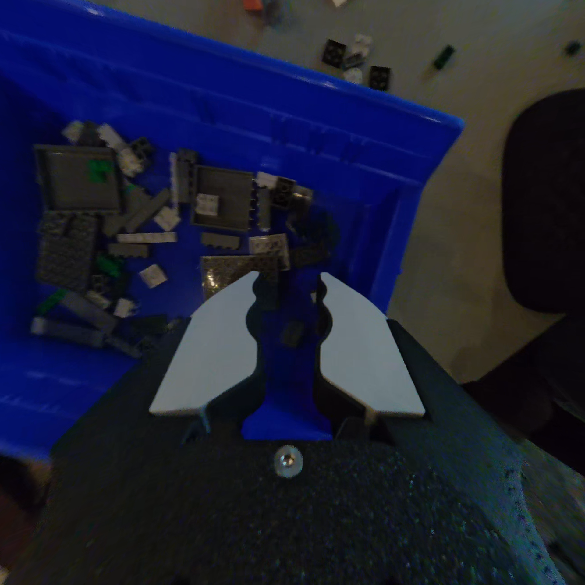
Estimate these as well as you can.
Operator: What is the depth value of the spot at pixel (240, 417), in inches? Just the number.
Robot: 2.9
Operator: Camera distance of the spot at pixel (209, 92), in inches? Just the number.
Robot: 5.3
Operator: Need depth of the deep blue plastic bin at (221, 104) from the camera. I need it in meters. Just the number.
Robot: 0.140
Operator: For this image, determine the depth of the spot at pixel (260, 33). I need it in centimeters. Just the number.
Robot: 20.1
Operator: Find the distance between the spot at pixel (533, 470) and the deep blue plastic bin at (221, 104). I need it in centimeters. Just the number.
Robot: 160.2
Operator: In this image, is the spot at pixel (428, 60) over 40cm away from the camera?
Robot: no
